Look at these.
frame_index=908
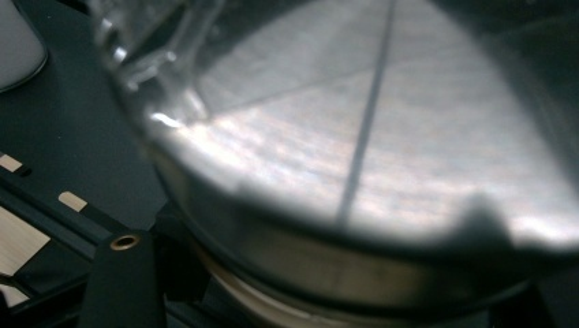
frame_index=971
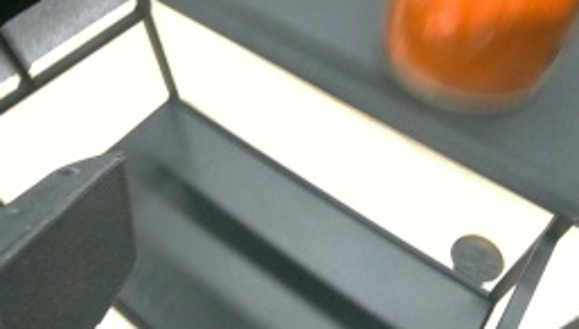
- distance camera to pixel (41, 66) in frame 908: 27.1 centimeters
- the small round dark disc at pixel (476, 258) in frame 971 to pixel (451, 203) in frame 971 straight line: 6.8 centimeters
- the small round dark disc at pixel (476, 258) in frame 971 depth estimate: 51.4 centimeters
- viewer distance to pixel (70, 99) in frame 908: 25.0 centimeters
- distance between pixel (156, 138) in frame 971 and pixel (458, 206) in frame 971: 36.5 centimeters
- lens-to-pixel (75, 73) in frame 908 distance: 26.6 centimeters
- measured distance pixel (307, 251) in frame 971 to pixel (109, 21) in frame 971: 43.9 centimeters
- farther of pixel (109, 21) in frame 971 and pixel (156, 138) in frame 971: pixel (109, 21) in frame 971
